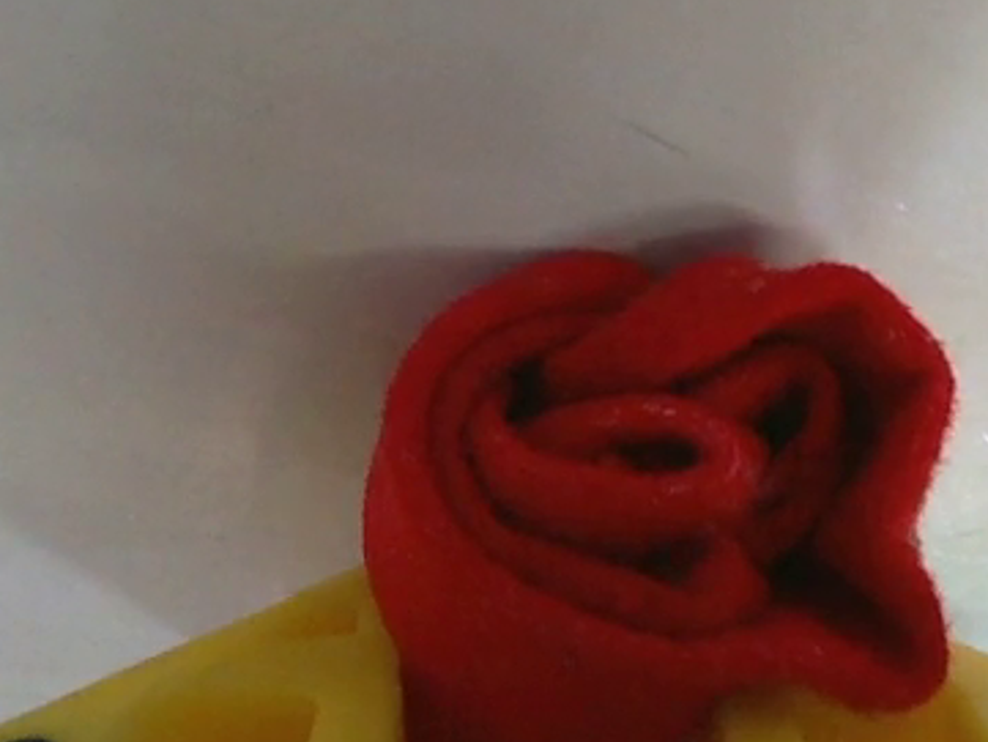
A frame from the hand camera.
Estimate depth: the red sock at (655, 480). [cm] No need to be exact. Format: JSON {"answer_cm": 7}
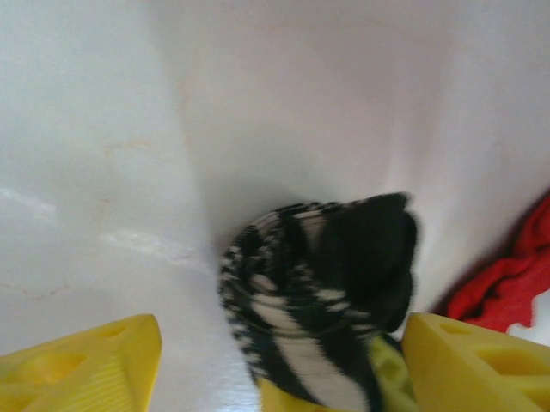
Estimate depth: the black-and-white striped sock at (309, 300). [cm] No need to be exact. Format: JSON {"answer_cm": 9}
